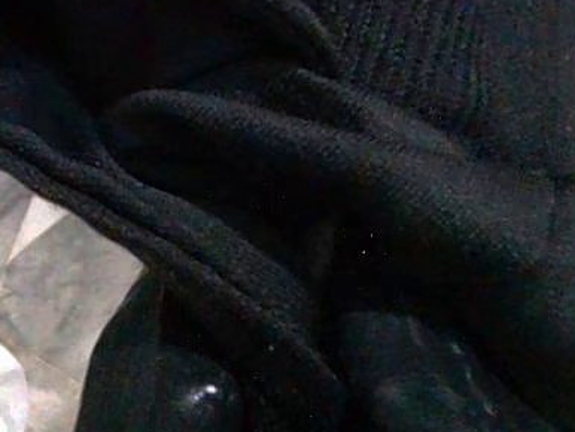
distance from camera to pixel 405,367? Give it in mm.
63
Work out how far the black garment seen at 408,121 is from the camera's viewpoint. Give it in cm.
7.4
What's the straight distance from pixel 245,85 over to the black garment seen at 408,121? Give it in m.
0.020
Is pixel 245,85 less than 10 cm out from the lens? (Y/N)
Y
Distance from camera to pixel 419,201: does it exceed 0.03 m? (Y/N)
Y
